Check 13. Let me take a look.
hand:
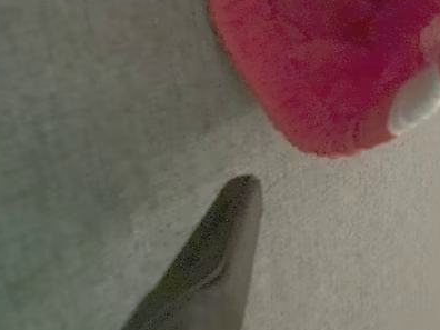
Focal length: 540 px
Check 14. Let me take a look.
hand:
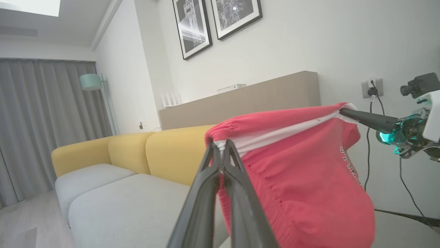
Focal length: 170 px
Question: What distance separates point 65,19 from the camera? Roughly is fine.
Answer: ~222 centimeters

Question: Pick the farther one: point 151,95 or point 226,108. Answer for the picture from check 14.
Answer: point 151,95

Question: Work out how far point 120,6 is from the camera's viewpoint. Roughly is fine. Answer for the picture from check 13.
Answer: ~11 centimeters

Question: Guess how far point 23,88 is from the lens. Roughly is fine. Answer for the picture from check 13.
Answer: ~10 centimeters

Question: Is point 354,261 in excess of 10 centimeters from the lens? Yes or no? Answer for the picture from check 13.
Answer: yes

